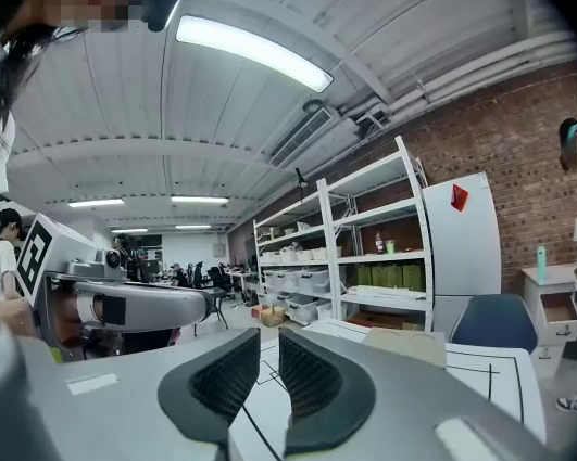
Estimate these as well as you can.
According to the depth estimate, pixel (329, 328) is 63 centimeters from the camera.
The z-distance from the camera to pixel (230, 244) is 569 centimeters.
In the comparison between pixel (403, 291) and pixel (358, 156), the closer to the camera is pixel (403, 291).
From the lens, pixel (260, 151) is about 229 centimeters away.
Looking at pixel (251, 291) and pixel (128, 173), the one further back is pixel (251, 291).
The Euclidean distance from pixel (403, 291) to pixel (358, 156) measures 185 centimeters.
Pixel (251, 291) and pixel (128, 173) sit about 357 centimeters from each other.
